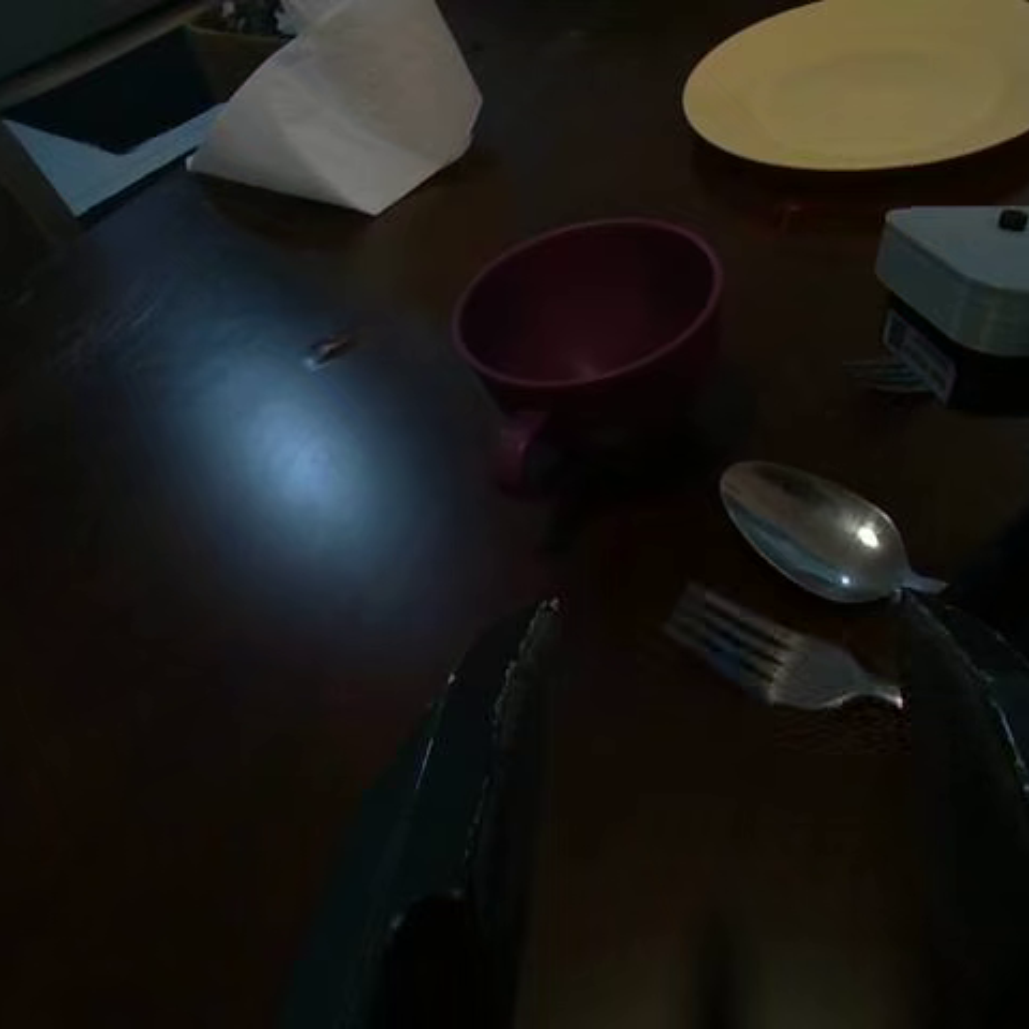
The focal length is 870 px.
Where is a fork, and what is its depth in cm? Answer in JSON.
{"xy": [781, 665], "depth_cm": 24.8}
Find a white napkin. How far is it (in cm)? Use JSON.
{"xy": [363, 108], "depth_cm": 48.5}
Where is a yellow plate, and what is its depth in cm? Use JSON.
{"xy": [839, 84], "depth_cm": 48.7}
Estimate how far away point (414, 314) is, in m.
0.419
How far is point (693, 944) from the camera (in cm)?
20.4
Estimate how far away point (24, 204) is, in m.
0.984
